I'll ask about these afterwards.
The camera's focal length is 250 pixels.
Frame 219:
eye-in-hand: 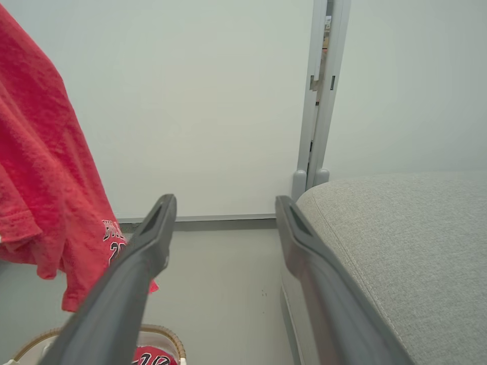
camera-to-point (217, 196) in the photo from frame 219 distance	0.79 m
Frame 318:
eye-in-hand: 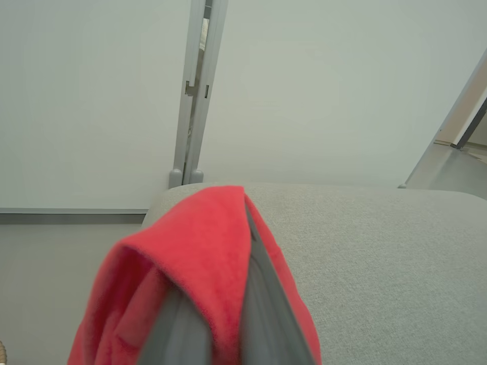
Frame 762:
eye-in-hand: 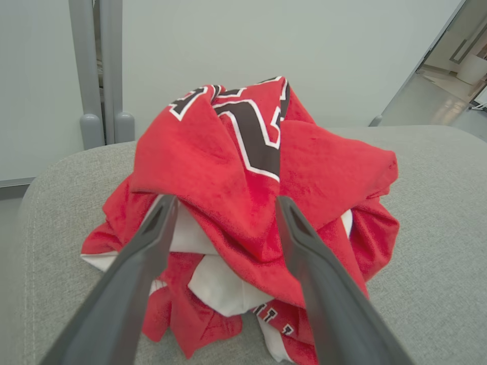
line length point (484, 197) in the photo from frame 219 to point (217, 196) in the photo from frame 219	0.59 m
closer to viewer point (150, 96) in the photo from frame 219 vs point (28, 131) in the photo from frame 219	Point (28, 131) in the photo from frame 219
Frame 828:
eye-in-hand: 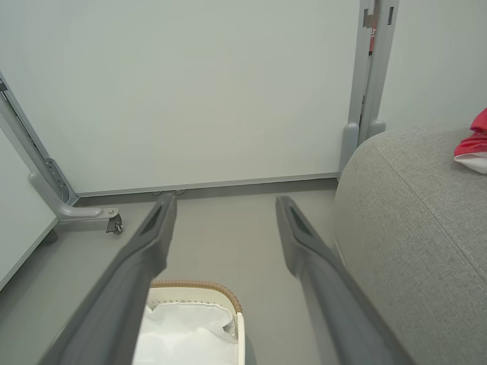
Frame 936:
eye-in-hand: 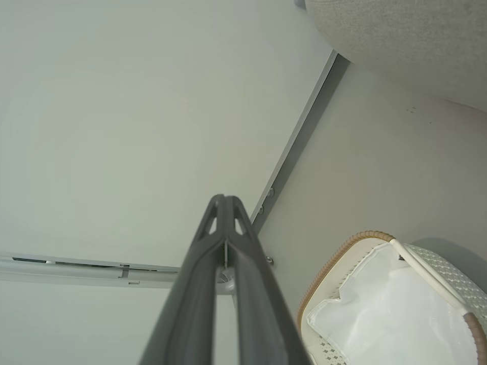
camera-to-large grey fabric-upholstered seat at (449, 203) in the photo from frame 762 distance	0.38 m
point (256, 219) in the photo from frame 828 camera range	0.77 m
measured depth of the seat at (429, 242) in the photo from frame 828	0.28 m
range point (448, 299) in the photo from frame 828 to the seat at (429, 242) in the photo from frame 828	0.06 m
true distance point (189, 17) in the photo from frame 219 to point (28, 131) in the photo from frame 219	0.52 m
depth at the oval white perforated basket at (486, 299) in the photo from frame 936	0.34 m
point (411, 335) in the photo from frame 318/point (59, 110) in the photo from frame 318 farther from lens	Point (59, 110) in the photo from frame 318
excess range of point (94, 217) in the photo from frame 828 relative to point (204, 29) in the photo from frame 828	0.18 m
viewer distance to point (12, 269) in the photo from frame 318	0.57 m
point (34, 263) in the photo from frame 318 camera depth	0.60 m
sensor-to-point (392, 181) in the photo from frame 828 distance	0.36 m
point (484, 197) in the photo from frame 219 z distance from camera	0.39 m
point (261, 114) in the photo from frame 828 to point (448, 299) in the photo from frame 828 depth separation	0.45 m
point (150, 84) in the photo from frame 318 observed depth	0.62 m
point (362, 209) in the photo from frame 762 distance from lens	0.16 m
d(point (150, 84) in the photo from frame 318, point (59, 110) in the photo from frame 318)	0.24 m
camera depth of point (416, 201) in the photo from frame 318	0.66 m
